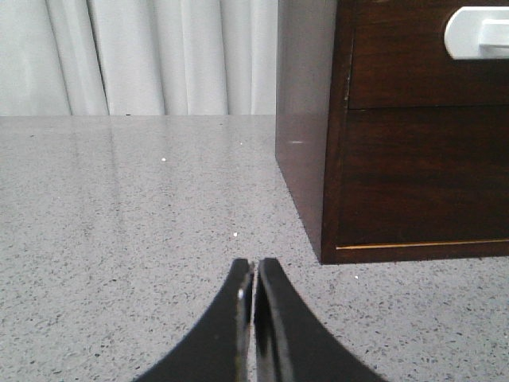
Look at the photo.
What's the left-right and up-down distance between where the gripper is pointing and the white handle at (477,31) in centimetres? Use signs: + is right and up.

(+13.5, +6.9)

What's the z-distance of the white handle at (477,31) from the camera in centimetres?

23.6

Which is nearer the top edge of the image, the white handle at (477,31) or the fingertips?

the white handle at (477,31)

